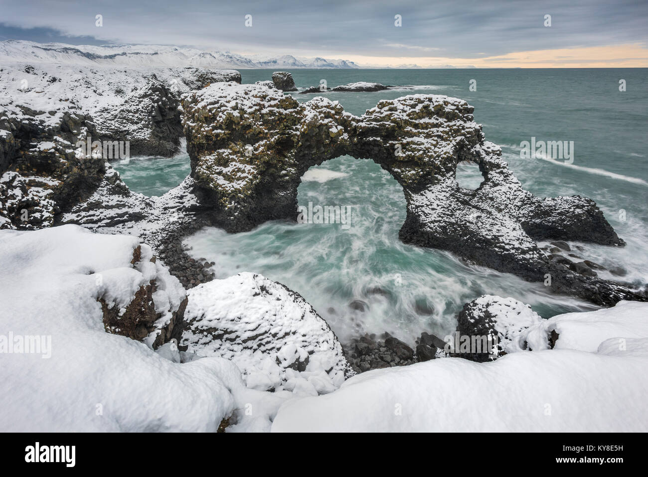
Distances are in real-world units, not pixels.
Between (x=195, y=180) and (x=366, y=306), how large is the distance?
12753mm

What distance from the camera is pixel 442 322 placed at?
12992 mm

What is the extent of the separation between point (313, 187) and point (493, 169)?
47.3 feet

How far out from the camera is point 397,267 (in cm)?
1620

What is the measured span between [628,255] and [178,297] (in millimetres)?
23405

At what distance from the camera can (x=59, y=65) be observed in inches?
2854

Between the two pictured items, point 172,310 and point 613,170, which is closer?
point 172,310

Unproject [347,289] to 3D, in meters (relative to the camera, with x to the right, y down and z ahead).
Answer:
(1.15, 2.53, 14.71)

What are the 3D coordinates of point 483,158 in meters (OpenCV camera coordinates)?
(9.40, -4.74, 17.47)

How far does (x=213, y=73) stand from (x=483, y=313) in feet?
237

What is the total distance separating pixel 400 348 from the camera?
448 inches

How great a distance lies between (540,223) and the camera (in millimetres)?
18031

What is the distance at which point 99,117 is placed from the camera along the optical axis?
28828mm

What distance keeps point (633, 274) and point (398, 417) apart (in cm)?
1921

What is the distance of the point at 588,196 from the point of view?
25375 mm

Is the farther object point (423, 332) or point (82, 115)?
point (82, 115)

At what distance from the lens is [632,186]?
27.6 metres

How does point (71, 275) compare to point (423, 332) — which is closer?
point (71, 275)

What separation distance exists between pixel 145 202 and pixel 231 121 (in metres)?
6.92

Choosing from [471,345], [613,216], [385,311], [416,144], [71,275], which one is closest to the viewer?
[71,275]

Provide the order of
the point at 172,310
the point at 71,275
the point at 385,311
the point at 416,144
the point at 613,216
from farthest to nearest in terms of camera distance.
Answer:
the point at 613,216 → the point at 416,144 → the point at 385,311 → the point at 172,310 → the point at 71,275

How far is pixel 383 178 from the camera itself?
2944 cm

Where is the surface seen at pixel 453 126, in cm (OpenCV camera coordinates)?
(745, -644, 1698)
